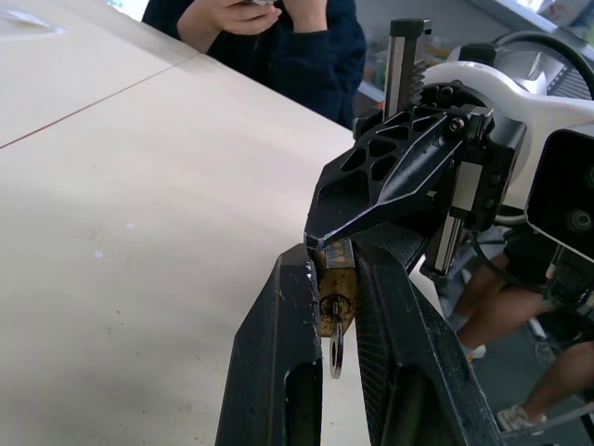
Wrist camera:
Estimate how far from the lens point 289,296 is. Tell me briefly.

The scene depth at point 289,296 is 7.0 centimetres.

is the brass padlock further away than 13 centimetres from cam
Write 1 for yes and 0 for no.

0

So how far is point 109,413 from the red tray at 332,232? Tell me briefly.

No red tray in view, so I can't say.

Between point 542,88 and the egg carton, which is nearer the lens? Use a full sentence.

I'd need a view that shows the egg carton, and this one doesn't.

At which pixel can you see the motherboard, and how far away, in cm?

I don't see the motherboard anywhere in the frame.

